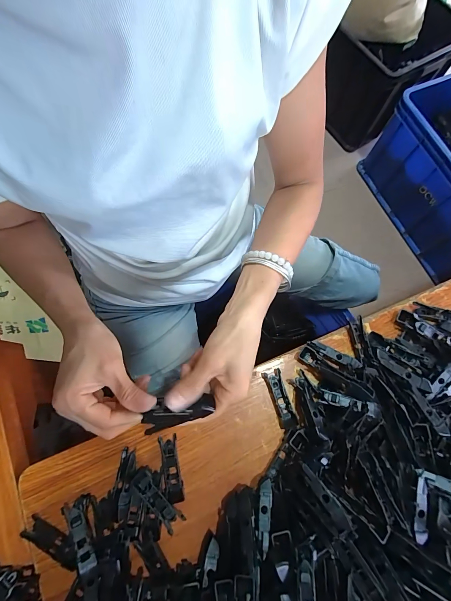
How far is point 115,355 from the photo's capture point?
26.0 centimetres

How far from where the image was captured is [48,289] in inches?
11.32

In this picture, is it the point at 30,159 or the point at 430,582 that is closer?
the point at 30,159

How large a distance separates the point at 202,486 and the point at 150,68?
15.09 inches

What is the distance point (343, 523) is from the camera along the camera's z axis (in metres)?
0.265

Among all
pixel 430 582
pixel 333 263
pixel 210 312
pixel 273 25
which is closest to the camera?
pixel 273 25

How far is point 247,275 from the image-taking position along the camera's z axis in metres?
0.310

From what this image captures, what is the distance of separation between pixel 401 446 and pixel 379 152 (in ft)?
3.415

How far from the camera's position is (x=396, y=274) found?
108.2 cm

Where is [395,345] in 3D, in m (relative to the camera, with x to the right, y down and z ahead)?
(0.213, 0.057, 0.360)

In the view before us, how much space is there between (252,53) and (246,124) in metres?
0.040

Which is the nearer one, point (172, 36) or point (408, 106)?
point (172, 36)

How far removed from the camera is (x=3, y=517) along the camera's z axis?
12.28 inches

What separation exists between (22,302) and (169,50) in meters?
0.727

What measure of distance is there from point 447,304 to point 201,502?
0.406 metres

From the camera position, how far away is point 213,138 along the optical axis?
0.677 ft

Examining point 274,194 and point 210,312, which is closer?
point 274,194

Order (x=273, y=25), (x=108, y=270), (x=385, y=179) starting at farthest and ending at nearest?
(x=385, y=179)
(x=108, y=270)
(x=273, y=25)

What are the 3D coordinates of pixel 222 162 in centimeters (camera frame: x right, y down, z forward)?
(-0.2, -10.8, 22.4)

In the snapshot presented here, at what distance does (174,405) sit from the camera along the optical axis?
244mm

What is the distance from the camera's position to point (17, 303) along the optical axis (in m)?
0.700

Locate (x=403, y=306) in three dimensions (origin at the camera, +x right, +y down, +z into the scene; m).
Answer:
(0.245, 0.008, 0.394)

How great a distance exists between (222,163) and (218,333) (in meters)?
0.143
